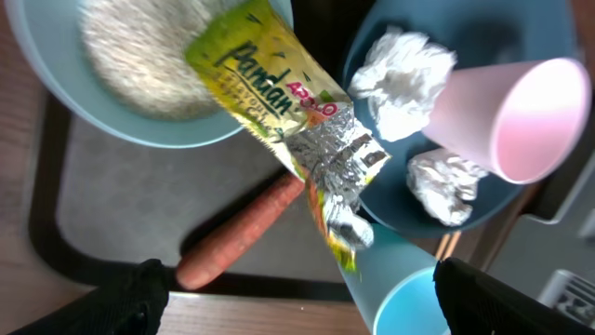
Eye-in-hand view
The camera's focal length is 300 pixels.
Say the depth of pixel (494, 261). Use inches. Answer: 13.8
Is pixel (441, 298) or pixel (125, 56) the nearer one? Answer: pixel (441, 298)
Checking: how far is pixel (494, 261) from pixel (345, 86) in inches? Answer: 11.6
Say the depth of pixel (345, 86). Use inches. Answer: 8.1
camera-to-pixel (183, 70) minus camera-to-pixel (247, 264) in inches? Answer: -2.9
